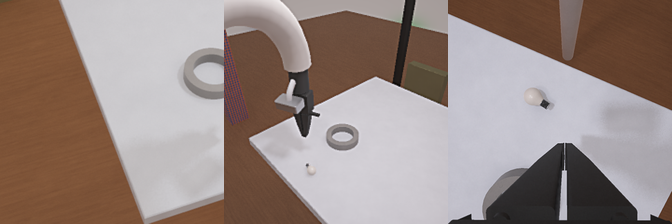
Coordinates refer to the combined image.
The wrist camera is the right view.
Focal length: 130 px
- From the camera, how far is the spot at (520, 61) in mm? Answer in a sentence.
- Measured from the camera, the spot at (520, 61) is 210 millimeters away.
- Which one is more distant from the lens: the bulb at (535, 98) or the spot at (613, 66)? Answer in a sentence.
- As for the bulb at (535, 98) and the spot at (613, 66), the farther away is the spot at (613, 66).
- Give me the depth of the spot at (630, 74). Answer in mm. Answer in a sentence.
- The photo places the spot at (630, 74) at a depth of 1098 millimeters.
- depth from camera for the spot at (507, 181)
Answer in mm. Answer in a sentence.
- The camera sees the spot at (507, 181) at a depth of 202 millimeters.
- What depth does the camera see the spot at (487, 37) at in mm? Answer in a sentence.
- The depth of the spot at (487, 37) is 209 millimeters.
